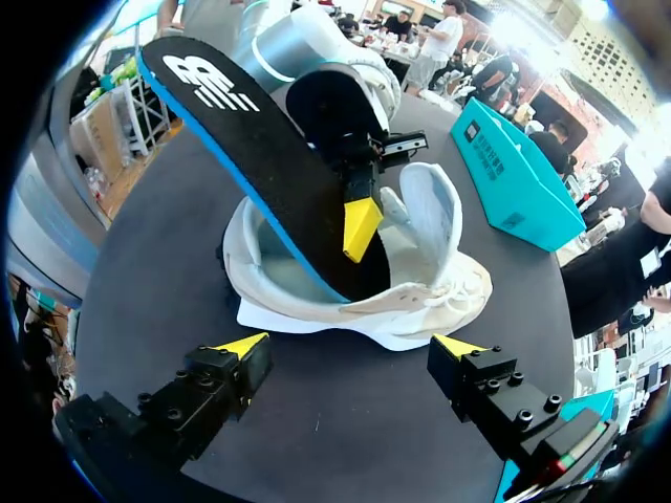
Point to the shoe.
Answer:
(430,278)

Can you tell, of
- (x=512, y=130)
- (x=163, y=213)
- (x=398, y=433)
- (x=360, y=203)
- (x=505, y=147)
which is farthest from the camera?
(x=512, y=130)

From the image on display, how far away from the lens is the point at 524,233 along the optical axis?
37.0cm

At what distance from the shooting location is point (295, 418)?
0.536ft

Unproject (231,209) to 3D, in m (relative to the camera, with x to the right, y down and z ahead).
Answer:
(-0.151, -0.061, 0.244)

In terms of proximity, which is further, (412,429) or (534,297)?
(534,297)

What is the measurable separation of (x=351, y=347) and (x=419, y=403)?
104 millimetres

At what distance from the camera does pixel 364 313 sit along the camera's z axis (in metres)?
0.140

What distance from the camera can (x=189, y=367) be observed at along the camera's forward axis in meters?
0.059

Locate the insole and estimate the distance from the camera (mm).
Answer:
[268,157], 91 mm

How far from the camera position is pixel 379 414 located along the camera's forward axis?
18.3cm

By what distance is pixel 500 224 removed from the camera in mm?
361

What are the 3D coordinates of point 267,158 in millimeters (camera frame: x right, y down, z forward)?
(-38, -46, 90)

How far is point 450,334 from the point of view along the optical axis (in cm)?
24.3

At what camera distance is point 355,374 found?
7.81 inches

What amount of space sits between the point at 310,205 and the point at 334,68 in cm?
11.4

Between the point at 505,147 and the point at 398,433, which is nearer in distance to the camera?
the point at 398,433

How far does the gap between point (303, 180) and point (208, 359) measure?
0.322 ft

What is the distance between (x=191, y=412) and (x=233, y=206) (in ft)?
0.841
